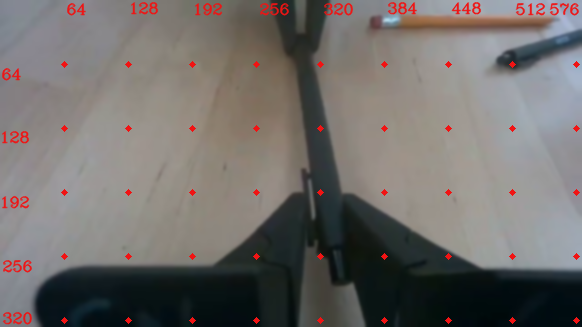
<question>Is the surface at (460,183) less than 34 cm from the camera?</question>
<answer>Yes.</answer>
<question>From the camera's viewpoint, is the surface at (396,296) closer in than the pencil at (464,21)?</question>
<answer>Yes.</answer>
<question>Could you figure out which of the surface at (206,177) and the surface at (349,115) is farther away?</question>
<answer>The surface at (349,115).</answer>
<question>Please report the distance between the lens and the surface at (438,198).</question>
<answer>14 cm.</answer>
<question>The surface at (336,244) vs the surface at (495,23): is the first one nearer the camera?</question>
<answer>Yes.</answer>
